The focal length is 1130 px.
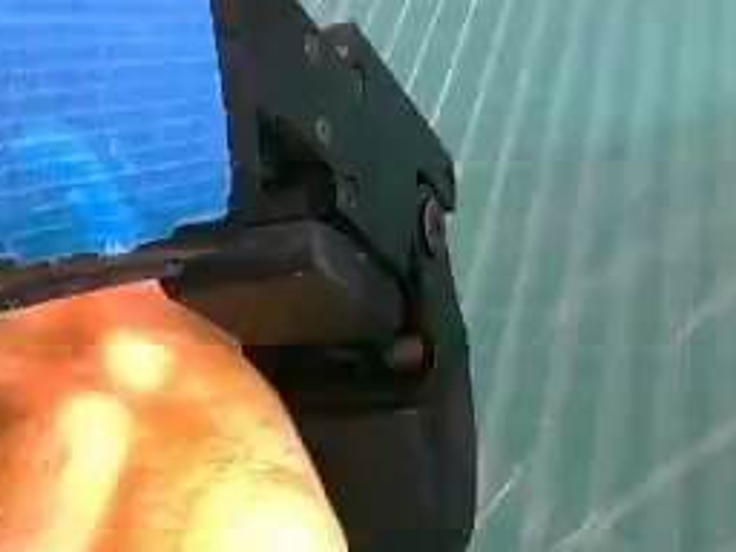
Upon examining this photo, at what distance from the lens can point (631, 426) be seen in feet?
0.63

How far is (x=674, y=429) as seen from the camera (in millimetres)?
191

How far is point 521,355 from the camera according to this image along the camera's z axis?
210mm

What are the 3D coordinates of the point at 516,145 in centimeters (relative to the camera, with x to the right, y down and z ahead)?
(3.2, -2.8, 26.6)

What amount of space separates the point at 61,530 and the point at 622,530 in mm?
98

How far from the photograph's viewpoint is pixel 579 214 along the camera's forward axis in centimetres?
24.2

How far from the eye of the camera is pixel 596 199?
0.24m

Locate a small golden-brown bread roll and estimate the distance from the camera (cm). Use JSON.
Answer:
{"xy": [110, 539], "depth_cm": 11.0}

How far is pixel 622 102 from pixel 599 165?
2.5cm

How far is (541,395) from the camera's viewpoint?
0.20 metres

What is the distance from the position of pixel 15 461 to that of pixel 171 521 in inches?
0.67

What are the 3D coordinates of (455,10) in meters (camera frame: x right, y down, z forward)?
(0.022, -0.070, 0.323)

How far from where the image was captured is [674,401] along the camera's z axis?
0.646 feet

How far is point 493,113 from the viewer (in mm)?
278

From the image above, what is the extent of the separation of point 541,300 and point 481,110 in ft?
0.24
